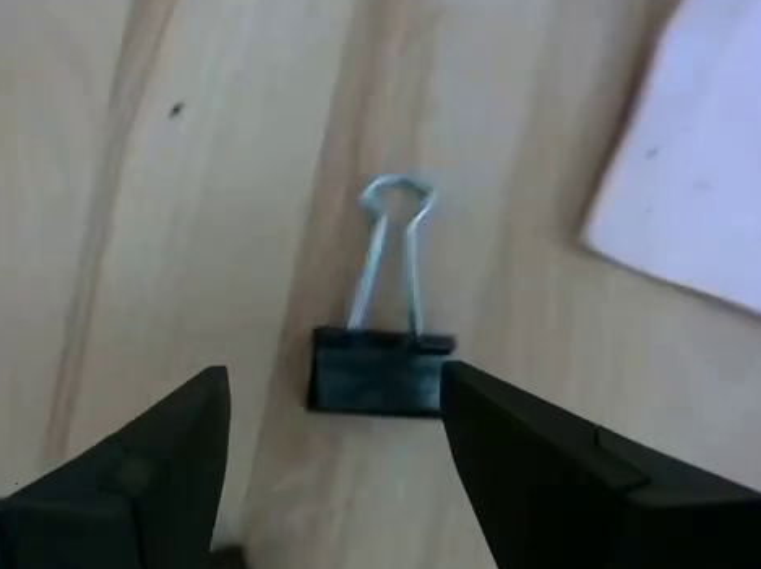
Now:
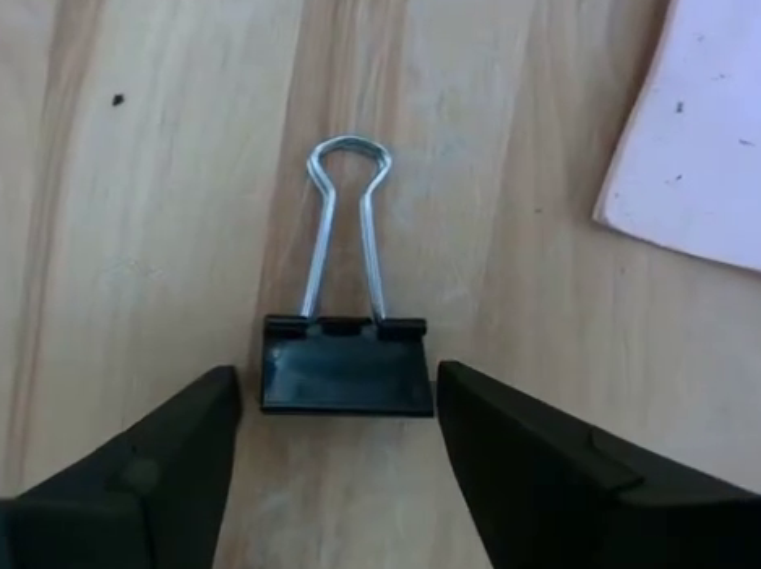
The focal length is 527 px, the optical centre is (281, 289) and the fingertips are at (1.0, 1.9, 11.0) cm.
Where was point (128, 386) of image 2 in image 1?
[169, 369]
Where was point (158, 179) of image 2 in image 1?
[206, 184]
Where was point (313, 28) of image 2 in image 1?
[352, 63]
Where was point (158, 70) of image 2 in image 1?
[213, 87]
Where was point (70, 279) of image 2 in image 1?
[119, 272]
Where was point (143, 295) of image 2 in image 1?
[186, 289]
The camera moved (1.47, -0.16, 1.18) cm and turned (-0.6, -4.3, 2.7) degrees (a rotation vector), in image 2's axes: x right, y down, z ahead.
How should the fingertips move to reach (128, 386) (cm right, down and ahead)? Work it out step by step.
Match in image 1: (169, 369)
Lens distortion: small
With the camera's turn undone = (169, 369) rotated by (0.6, 4.3, -2.7) degrees = (214, 367)
Parallax in x = 214 - 128 = 86 px
Pixels from centre = 214 - 281 = -67 px
Depth = (focal length * move right - pixels from centre * move ahead) / parallax = (527 * 1.47 - (-67) * 1.18) / 86 = (774.69 - (-79.06)) / 86 = 853.75 / 86 = 9.9 cm
Right of the camera = (x - centre x) * depth / focal length = (128 - 281) * 9.9 / 527 = -2.9 cm
Down from the camera = (y - centre y) * depth / focal length = (386 - 289) * 9.9 / 527 = 1.8 cm
Offset = (right, down, depth) - fingertips = (-2.9, 1.8, 9.9) - (1.0, 1.9, 11.0) = (-3.9, -0.1, -1.1) cm
Between the fingers? maybe
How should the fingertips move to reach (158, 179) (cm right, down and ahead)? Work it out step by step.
Match in image 1: (206, 184)
Lens distortion: small
With the camera's turn undone = (206, 184) rotated by (0.6, 4.3, -2.7) degrees = (241, 182)
Parallax in x = 241 - 158 = 83 px
Pixels from centre = 241 - 281 = -40 px
Depth = (focal length * move right - pixels from centre * move ahead) / parallax = (527 * 1.47 - (-40) * 1.18) / 83 = (774.69 - (-47.2)) / 83 = 821.89 / 83 = 9.9 cm
Right of the camera = (x - centre x) * depth / focal length = (158 - 281) * 9.9 / 527 = -2.3 cm
Down from the camera = (y - centre y) * depth / focal length = (179 - 289) * 9.9 / 527 = -2.1 cm
Offset = (right, down, depth) - fingertips = (-2.3, -2.1, 9.9) - (1.0, 1.9, 11.0) = (-3.3, -4.0, -1.1) cm
Between the fingers? no
